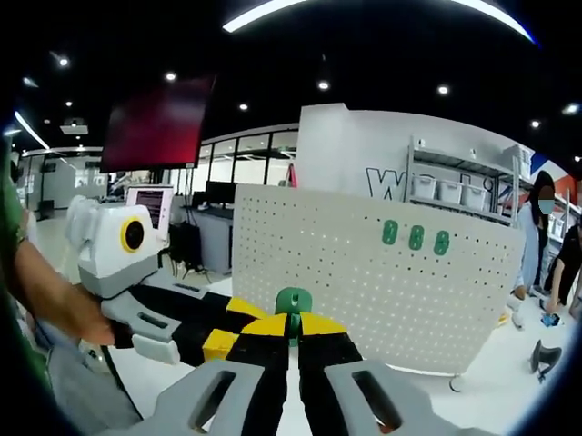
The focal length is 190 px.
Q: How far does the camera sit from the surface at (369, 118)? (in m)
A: 2.400
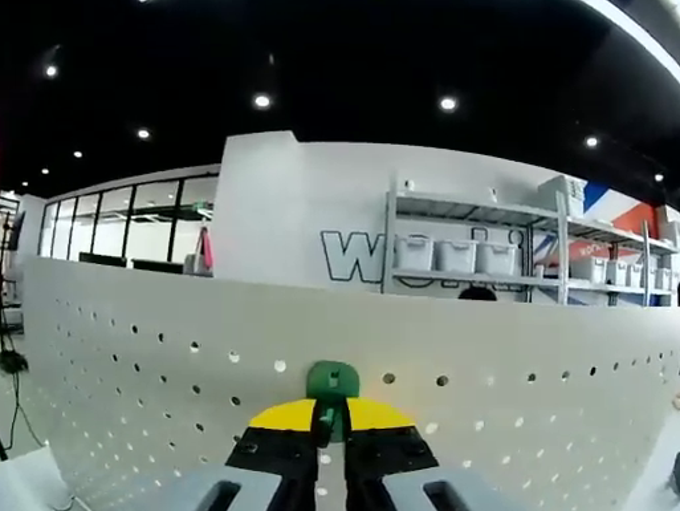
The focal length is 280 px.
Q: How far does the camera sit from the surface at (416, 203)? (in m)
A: 2.118
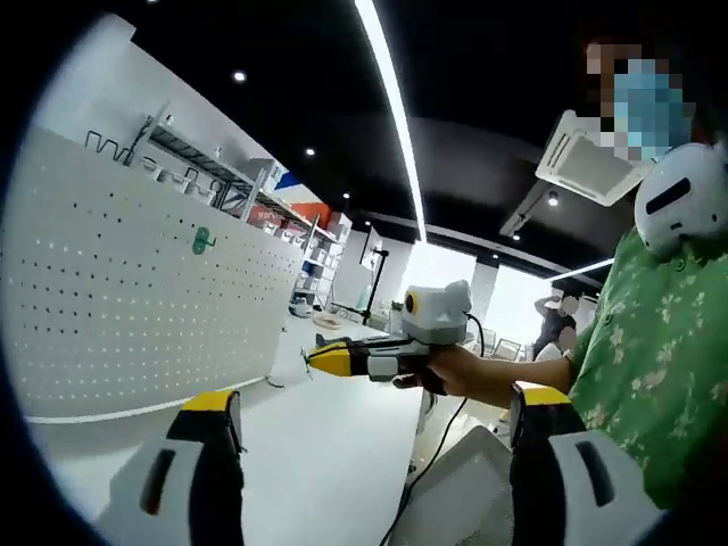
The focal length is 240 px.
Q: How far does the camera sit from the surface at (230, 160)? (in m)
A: 2.465
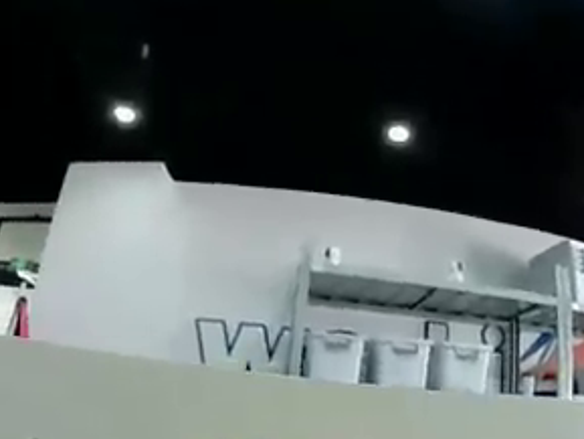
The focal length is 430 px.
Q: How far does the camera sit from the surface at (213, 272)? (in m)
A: 2.601
